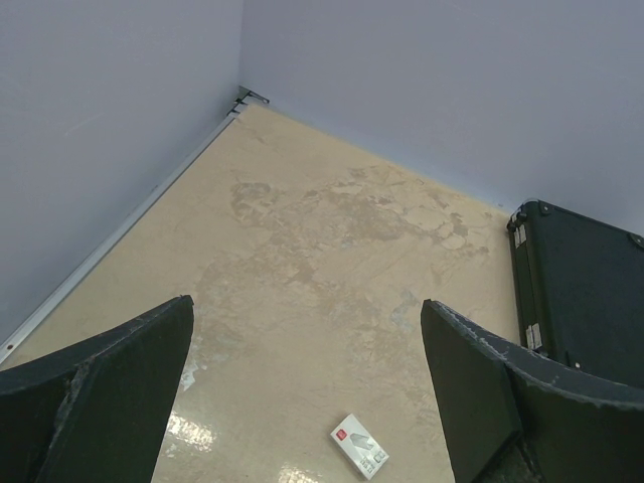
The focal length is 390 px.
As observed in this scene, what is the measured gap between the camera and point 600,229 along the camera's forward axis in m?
0.590

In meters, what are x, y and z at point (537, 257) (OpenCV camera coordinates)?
(0.285, 0.017, 0.530)

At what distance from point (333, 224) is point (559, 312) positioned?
30.6cm

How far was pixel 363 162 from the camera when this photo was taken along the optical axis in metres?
0.650

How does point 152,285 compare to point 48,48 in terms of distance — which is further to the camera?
point 152,285

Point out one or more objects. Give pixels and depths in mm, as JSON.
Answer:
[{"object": "white card", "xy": [360, 446], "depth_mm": 373}]

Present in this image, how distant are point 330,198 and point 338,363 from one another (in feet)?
0.814

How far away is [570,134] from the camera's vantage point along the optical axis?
0.563 meters

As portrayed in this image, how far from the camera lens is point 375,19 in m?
0.548

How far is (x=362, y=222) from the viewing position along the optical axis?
1.864ft

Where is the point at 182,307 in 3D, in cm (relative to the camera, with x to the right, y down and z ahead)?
(-5.1, 2.2, 13.6)

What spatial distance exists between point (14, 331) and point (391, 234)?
1.485 feet

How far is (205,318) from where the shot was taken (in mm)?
428

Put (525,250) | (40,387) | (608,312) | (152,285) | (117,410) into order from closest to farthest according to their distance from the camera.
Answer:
(40,387)
(117,410)
(152,285)
(608,312)
(525,250)

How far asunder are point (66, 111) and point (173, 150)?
0.203m

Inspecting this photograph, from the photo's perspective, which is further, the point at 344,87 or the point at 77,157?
the point at 344,87

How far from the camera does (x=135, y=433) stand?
0.102 meters

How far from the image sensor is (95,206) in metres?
0.453
